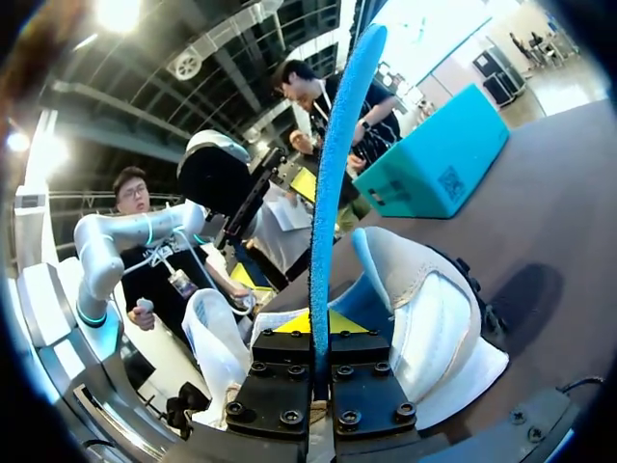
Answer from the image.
1. Between pixel (171,356) and pixel (266,66), which is nearer the lens?
pixel (171,356)
2. Find the depth of pixel (189,133).
4.2 m
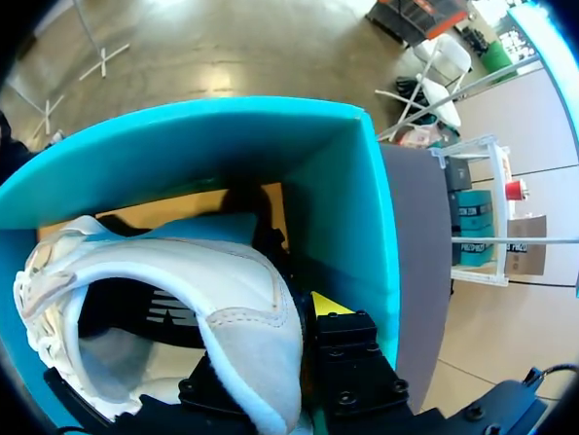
3. Between pixel (195,129) and pixel (318,156), which is nearer the lens?
pixel (195,129)
4. Find the depth of pixel (290,91).
1.1 m
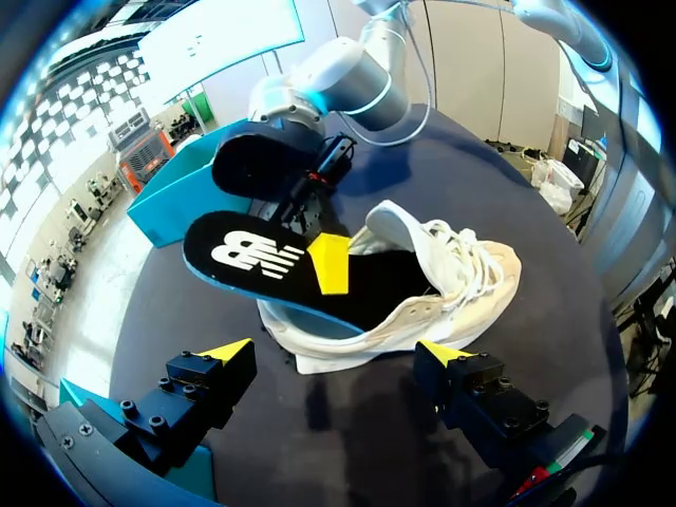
5. Between pixel (417,155) and pixel (212,261), which is nearer the lens?
pixel (212,261)
6. Find the depth of pixel (372,393).
0.2 m
